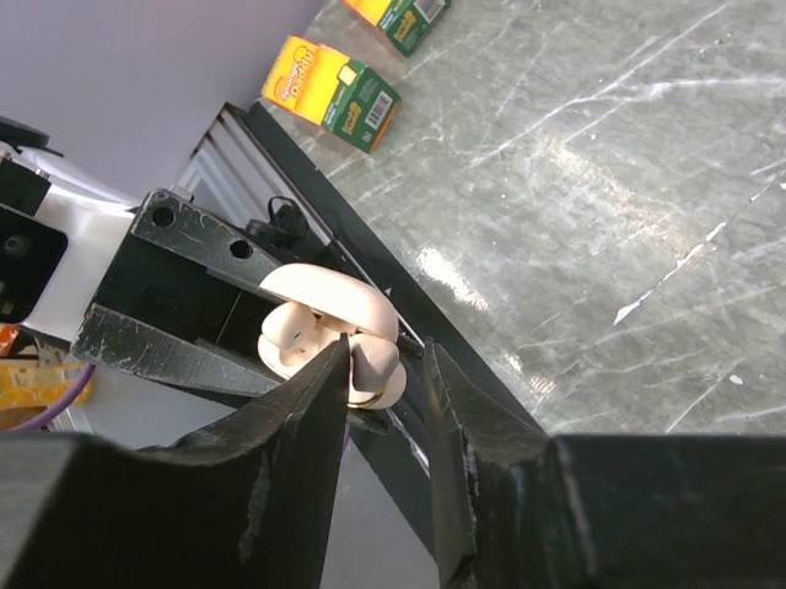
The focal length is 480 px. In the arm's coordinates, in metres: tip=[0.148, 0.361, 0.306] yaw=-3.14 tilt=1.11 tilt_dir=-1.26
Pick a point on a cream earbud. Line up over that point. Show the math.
Cream earbud: pixel (287, 325)
Spot straight below the gripper: (384, 351)
Gap right in the image ≈ -0.031 m
Gap up in the image ≈ 0.008 m
Image right, in the arm's axes = (cos(yaw), sin(yaw)) = (cos(-3.14), sin(-3.14)) = (-1.000, -0.002)
Image up, in the arm's axes = (-sin(yaw), cos(yaw)) = (0.002, -1.000)
Move = gap right * image right + gap up * image up = -0.031 * (-1.000, -0.002) + 0.008 * (0.002, -1.000) = (0.031, -0.008) m
Target = tip + move = (0.148, 0.361) + (0.031, -0.008) = (0.179, 0.353) m
Distance to move = sqrt(0.031^2 + (-0.008)^2) = 0.032 m
Lined up before moving (within 0.02 m)? 0.032 >= 0.02, so no
